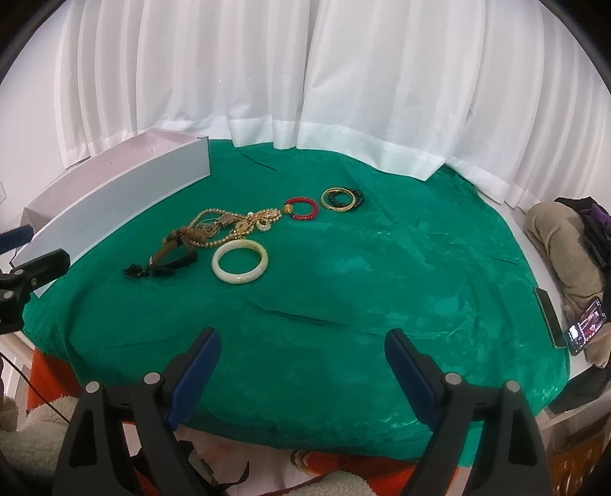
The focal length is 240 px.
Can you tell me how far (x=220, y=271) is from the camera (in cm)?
29.3

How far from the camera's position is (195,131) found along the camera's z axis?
656mm

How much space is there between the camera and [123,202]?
33.6cm

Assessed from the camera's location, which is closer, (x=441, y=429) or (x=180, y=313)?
(x=441, y=429)

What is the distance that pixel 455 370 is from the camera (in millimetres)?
223

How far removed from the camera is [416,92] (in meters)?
0.442

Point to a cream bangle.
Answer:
[240, 262]

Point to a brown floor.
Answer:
[563, 467]

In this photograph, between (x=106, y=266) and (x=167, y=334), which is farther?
(x=106, y=266)

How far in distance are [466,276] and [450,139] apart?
17.62 inches

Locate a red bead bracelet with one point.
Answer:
(302,208)

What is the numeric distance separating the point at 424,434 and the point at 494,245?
1.500 ft

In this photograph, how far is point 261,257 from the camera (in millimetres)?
320

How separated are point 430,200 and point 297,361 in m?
0.505

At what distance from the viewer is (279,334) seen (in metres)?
0.249

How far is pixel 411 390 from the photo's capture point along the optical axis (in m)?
0.077

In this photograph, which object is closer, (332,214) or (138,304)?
(138,304)

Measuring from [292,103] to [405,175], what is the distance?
386 mm

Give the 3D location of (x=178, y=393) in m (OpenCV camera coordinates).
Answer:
(-0.043, 0.045, 0.063)

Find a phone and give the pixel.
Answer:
[584, 326]

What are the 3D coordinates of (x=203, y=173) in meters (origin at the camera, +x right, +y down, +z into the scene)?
(-0.230, -0.208, 0.482)
